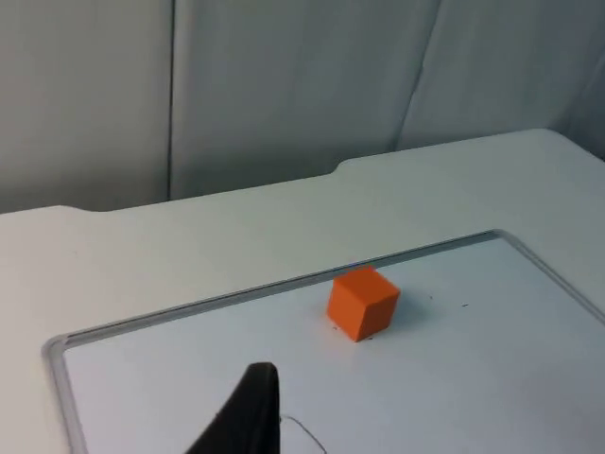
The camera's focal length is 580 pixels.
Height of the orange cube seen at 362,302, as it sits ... 5.9 cm.
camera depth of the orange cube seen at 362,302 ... 56.2 cm.
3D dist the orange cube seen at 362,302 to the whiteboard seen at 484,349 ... 15.3 cm.
